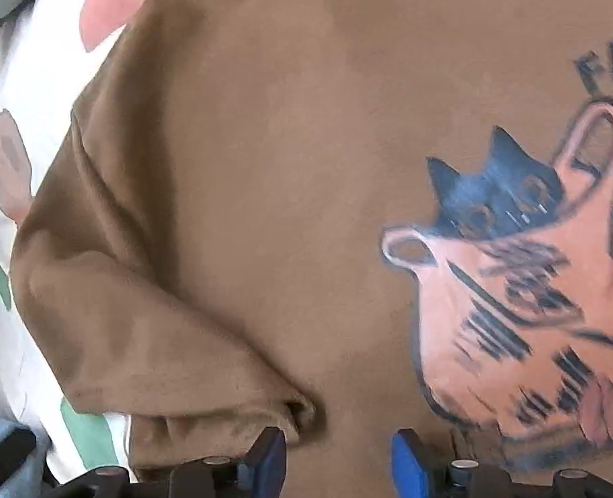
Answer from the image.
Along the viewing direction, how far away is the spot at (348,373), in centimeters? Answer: It's about 17.0 cm away.
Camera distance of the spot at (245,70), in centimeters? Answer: Approximately 21.7 cm.
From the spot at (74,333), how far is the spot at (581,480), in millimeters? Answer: Roughly 263 mm.
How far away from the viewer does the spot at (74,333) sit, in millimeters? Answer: Maybe 262 mm.
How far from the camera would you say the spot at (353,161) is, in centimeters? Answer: Somewhere near 17.9 cm.
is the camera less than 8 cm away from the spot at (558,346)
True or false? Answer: false
